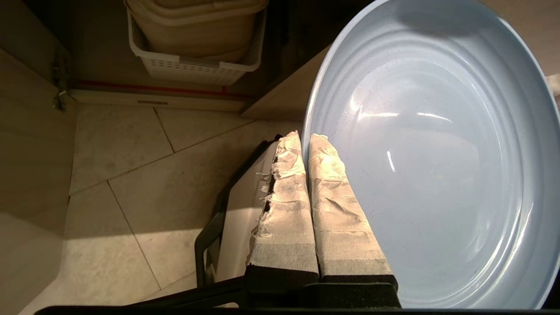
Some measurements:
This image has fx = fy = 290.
Point (26,272) and the white slotted basket at pixel (193,65) are 50 cm apart.
Going straight from point (201,264) to point (43,165) covers 36 cm.
Looking through the camera, the white slotted basket at pixel (193,65) is about 60 cm away.
The estimated depth of point (26,272) from the camera is 50 cm.
The camera is separated from point (515,233) by 18 cm.
The red-edged shelf at pixel (153,89) appears at a camera distance of 71 cm.
